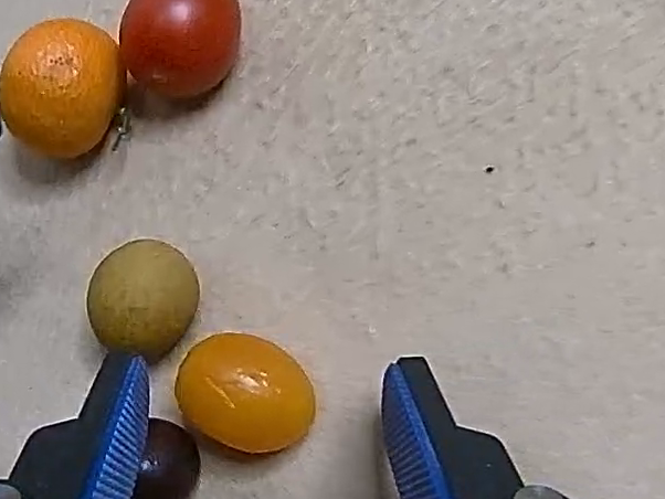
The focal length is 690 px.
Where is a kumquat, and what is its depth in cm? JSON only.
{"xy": [243, 393], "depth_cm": 12.7}
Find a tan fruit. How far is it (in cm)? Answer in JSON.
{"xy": [140, 300], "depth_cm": 14.0}
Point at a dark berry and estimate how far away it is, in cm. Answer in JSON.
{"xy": [165, 471], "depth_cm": 13.3}
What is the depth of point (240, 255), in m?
0.155
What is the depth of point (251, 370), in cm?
12.9
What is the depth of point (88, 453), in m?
0.089
